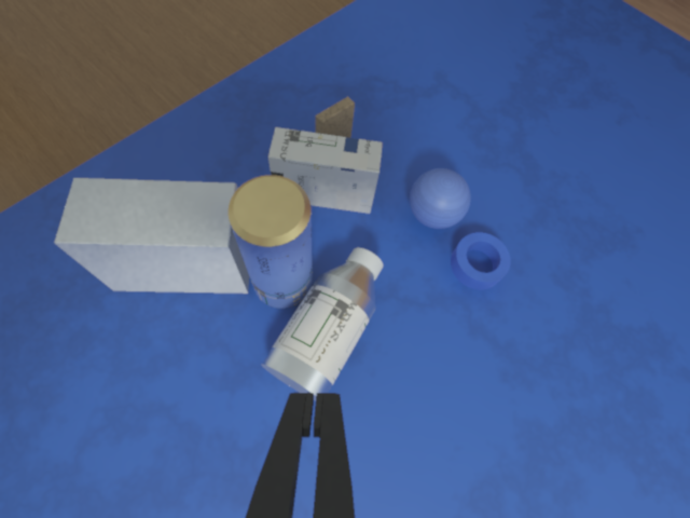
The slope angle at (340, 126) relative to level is 90 deg.
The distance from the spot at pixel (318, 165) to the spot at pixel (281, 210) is 110 millimetres.
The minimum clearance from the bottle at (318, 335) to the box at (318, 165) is 56 millimetres.
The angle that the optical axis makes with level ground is 66 deg.
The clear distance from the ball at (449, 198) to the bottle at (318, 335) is 63 millimetres.
